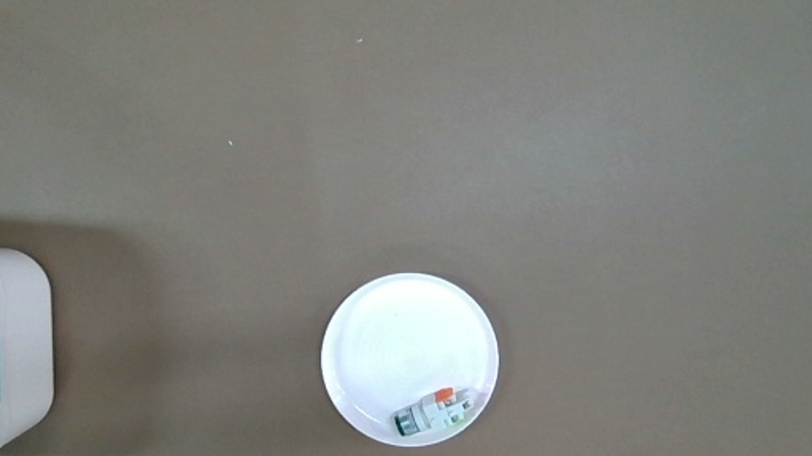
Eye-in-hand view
Prompt: Let's figure out how wide the white plate is. Answer in inches. Answer in a sentence.
Response: The estimated width of the white plate is 7.3 in.

Prompt: Give me the depth of the white plate. Answer in inches. Answer in a sentence.
Response: Relative to the camera, the white plate sits at a depth of 25.7 in.

